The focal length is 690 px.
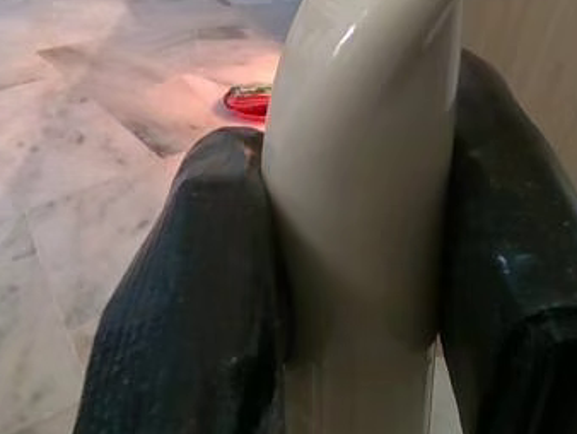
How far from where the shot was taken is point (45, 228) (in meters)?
1.237

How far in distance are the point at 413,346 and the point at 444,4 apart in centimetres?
4.2

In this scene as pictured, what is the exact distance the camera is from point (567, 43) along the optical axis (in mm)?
789

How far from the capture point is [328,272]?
0.072 m

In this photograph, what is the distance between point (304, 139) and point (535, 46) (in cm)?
80.1

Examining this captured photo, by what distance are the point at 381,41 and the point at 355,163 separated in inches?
0.45

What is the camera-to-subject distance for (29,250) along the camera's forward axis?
3.897 ft

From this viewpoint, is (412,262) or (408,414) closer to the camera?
(412,262)

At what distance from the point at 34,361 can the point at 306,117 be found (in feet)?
3.368

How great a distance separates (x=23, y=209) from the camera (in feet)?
4.174

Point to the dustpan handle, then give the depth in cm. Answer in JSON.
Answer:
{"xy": [383, 98], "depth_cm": 6.3}

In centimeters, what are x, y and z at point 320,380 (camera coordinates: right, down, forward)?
(0.4, 1.9, 8.3)

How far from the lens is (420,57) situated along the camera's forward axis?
2.41 inches

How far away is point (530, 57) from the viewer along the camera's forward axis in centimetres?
80.0

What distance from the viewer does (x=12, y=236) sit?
3.967ft

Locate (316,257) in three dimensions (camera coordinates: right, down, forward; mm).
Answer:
(3, 4, 72)
